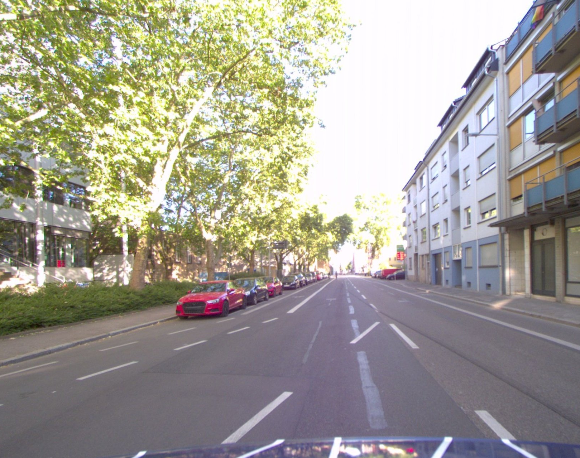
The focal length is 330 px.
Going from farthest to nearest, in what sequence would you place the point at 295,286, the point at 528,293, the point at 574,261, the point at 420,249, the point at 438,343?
the point at 420,249
the point at 295,286
the point at 528,293
the point at 574,261
the point at 438,343

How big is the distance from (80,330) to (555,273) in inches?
692

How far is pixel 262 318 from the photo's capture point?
40.5 ft

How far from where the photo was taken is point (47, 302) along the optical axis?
12086mm

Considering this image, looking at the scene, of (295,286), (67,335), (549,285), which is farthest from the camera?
(295,286)

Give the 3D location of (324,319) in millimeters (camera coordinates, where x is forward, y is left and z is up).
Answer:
(11070, -1310, -3220)

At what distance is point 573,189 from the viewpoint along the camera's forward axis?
921 cm

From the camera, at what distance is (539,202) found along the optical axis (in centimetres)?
1094

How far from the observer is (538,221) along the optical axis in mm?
12944

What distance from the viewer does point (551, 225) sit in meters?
12.0

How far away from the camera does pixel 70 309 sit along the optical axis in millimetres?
11762

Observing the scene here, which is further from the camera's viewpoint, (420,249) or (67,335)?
(420,249)

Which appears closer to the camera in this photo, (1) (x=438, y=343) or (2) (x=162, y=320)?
(1) (x=438, y=343)

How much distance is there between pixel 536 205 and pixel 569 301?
3984mm

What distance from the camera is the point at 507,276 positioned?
50.3 feet

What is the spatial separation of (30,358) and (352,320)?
821 cm

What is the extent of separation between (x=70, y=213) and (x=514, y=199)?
31.6m

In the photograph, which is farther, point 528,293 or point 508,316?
point 528,293

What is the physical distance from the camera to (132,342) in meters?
9.47

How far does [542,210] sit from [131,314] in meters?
16.4

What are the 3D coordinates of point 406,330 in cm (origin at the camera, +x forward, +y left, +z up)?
(847, -332, -284)

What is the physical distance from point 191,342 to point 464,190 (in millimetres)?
20685

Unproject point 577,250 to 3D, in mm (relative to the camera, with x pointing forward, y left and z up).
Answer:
(11142, -11252, -755)
